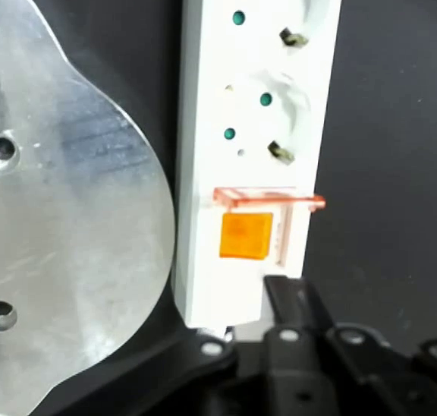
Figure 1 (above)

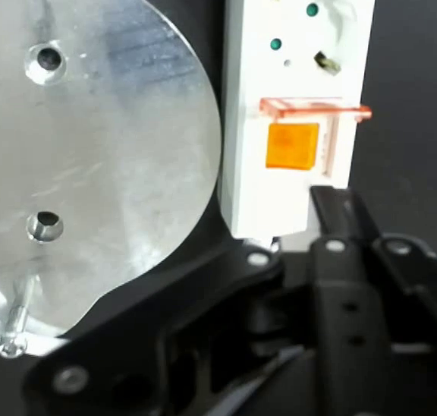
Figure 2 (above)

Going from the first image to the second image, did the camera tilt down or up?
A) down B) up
A
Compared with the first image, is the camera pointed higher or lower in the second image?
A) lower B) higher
A
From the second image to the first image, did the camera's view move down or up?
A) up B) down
A
